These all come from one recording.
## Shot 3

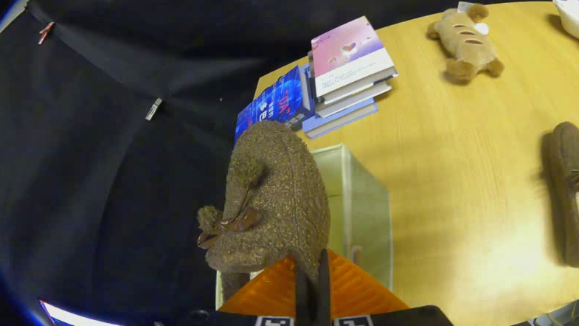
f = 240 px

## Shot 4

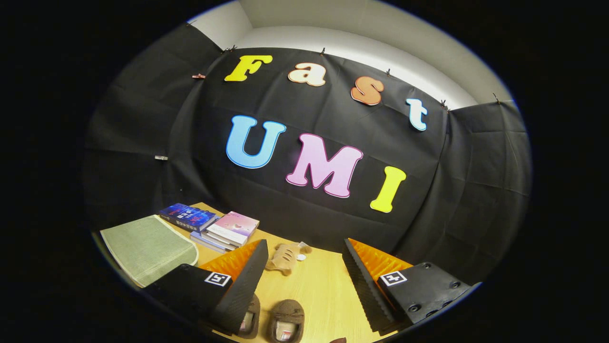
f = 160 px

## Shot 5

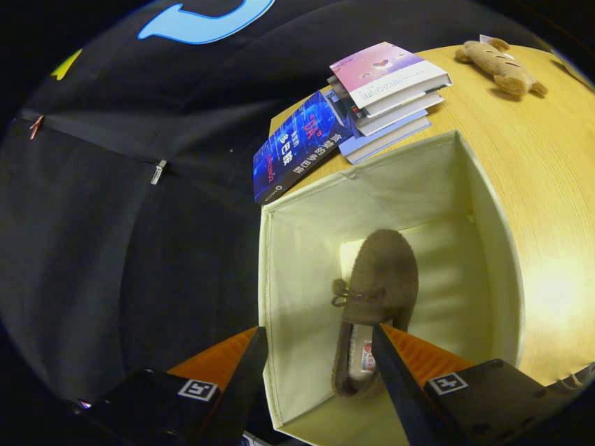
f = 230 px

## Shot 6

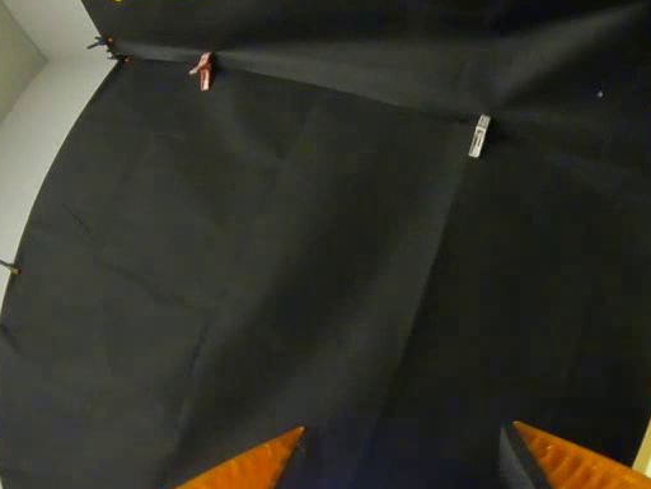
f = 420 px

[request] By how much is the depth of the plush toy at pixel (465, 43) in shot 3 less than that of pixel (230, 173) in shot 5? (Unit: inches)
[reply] 24.0 inches.
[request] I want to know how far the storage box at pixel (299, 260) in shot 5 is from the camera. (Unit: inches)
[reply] 10.2 inches.
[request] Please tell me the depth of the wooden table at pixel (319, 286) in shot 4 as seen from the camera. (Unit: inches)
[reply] 17.0 inches.
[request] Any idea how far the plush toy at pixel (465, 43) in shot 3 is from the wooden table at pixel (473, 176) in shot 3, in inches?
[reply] 11.3 inches.
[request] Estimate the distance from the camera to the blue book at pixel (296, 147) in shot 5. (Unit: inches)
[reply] 16.7 inches.
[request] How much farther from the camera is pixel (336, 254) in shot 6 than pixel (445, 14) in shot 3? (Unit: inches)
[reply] 17.6 inches.
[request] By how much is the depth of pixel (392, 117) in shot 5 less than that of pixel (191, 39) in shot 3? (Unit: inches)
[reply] 16.6 inches.
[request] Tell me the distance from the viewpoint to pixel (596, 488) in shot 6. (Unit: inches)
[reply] 2.8 inches.
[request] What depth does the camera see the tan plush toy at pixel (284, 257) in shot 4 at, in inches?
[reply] 20.4 inches.
